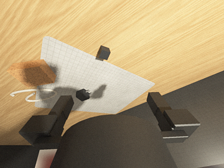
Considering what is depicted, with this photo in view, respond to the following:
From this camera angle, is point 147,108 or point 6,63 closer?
point 6,63

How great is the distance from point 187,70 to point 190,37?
0.499 ft

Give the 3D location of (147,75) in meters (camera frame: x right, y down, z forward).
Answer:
(0.127, -0.032, 0.315)

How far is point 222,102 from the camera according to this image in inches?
19.45

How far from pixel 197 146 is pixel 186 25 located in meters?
0.589

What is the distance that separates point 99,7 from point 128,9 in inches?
2.11

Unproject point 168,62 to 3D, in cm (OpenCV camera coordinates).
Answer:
(18.0, -7.0, 28.5)

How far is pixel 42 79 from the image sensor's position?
0.210m

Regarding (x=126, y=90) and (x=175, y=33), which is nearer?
(x=175, y=33)

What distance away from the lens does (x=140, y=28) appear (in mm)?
191

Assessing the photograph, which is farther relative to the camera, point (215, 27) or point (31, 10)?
point (215, 27)

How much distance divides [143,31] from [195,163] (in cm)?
65.3

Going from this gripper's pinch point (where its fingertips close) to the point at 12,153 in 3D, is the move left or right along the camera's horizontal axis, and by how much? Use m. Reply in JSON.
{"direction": "left", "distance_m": 0.666}

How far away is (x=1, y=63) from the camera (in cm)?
19.3

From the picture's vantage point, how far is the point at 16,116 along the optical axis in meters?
0.355

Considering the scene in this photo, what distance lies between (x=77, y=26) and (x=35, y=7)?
6.4 centimetres

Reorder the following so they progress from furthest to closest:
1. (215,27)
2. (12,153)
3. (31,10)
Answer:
(12,153) > (215,27) > (31,10)

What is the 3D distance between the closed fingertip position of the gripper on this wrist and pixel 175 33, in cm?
22.9

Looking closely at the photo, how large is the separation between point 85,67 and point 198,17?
28.6cm

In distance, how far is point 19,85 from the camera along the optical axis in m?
0.246

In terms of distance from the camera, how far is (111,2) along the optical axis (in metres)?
0.151

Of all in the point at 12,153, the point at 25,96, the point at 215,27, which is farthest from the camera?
the point at 12,153

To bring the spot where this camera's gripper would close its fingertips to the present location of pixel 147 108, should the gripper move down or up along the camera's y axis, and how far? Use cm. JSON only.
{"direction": "down", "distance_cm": 16.6}

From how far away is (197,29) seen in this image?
0.714ft

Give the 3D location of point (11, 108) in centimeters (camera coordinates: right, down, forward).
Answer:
(-35.6, 8.7, 31.4)

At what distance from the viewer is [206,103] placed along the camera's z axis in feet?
1.711

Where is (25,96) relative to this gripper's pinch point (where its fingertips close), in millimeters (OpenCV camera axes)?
(-272, 20, 153)
